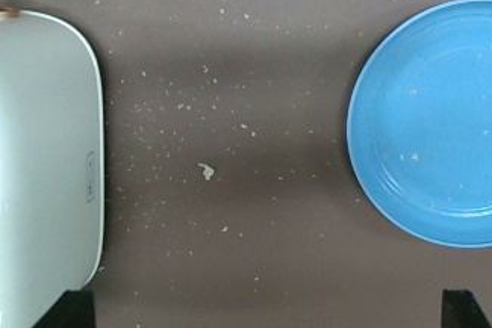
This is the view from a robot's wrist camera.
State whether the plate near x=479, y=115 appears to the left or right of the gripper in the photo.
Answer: right
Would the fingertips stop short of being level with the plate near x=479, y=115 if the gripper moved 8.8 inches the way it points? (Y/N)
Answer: Y
